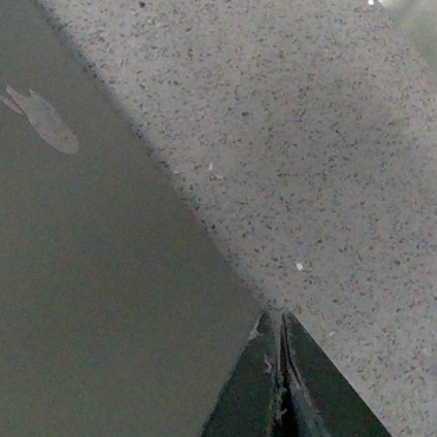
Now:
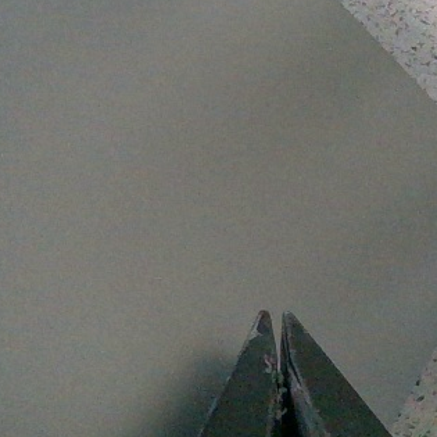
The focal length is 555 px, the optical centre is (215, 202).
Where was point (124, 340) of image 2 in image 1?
out of view
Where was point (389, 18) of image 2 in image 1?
[238, 223]
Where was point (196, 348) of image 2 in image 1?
out of view
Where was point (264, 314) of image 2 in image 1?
on the gripper
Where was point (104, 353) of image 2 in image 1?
out of view
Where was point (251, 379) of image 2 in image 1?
on the gripper
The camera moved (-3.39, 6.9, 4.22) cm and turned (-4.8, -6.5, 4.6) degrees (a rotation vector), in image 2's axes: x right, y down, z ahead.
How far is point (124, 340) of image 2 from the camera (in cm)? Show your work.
Same point in image 1: out of view, so can't triangulate
Estimated depth ≈ 10.9 cm
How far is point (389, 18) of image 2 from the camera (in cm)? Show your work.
Same point in image 1: (238, 223)
Lens distortion: small
With the camera's turn undone = (238, 223) rotated by (4.8, 6.5, -4.6) degrees = (301, 172)
Shift in y = 172 − 18 = 154 px
Pixels from centre = 172 − 202 = -30 px
Depth = (focal length × move down − pixels from centre × move ahead) ÷ shift = (555 × 6.9 − (-30) × 4.22) ÷ 154 = (3829.5 − (-126.6)) ÷ 154 = 3956.1 ÷ 154 = 25.7 cm
